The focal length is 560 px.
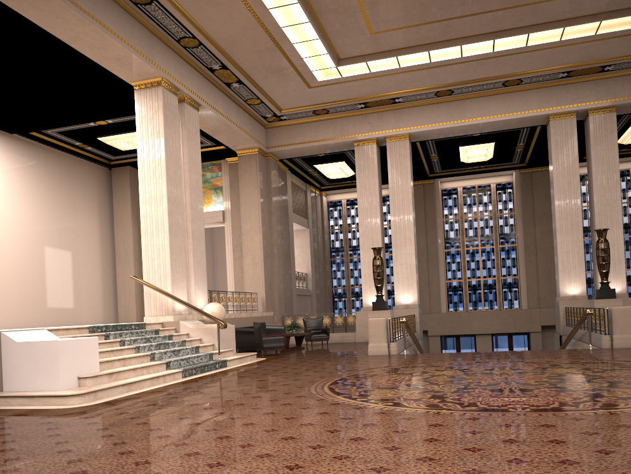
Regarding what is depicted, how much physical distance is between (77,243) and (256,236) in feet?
18.7

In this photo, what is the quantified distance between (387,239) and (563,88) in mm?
10267

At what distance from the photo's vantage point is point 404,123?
17745 mm

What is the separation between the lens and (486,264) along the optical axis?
78.0ft

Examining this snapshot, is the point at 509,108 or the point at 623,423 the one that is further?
the point at 509,108

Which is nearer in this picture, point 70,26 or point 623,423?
point 623,423

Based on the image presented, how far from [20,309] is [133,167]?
6562mm

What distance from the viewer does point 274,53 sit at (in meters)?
14.2

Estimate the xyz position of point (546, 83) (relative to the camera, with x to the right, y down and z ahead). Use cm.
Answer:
(661, -434, 1671)

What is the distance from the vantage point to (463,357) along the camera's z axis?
10.6 meters

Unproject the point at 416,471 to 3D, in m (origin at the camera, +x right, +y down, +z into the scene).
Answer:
(0.62, 1.43, 3.28)

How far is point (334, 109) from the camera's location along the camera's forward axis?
1795 cm

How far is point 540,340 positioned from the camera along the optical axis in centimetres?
2198

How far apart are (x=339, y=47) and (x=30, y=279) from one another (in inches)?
415

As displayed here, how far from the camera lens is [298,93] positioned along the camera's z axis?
16770mm

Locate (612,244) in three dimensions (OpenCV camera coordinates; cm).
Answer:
(836, 23, 1589)

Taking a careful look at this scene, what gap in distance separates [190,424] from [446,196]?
20.9 m

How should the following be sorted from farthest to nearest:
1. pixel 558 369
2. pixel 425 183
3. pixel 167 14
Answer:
pixel 425 183 → pixel 167 14 → pixel 558 369

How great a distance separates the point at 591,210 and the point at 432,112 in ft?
18.0

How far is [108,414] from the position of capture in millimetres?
5983

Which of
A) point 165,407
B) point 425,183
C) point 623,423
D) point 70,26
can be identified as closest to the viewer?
point 623,423

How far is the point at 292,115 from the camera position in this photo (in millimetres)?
18254
